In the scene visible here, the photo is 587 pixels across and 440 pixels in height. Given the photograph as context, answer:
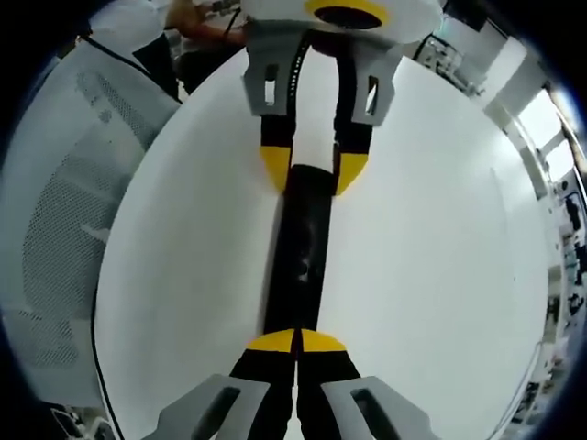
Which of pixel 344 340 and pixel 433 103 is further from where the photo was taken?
pixel 433 103

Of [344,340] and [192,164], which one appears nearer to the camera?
[344,340]

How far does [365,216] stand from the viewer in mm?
167

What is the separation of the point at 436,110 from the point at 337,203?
1.103ft

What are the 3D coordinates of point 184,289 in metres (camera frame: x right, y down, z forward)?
(-0.091, 0.044, 0.137)

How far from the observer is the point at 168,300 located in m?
0.133

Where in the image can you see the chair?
(64,184)

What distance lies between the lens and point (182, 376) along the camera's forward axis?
0.116 m

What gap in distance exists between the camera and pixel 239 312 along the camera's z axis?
13.8 centimetres

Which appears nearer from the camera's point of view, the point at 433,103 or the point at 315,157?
the point at 315,157

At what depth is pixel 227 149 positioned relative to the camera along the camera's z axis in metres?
0.173

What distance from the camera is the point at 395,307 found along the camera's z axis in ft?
0.486

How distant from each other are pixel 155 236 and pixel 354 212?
0.603ft

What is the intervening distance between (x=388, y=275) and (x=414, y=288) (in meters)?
0.033

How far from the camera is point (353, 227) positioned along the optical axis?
163 millimetres

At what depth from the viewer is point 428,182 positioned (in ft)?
0.615

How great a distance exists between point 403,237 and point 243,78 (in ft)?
0.601

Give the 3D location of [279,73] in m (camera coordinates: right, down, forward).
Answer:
(-0.009, -0.093, 0.082)
